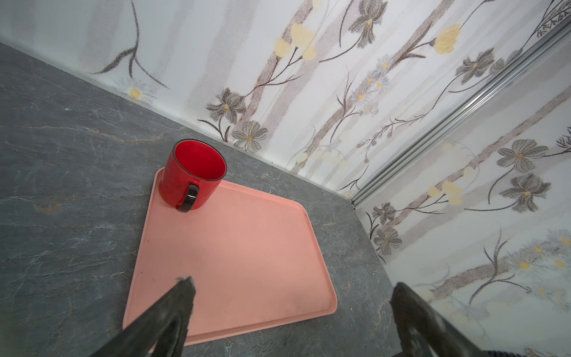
Right now, the pink tray at pixel (241, 253) is 30 cm from the gripper tips.
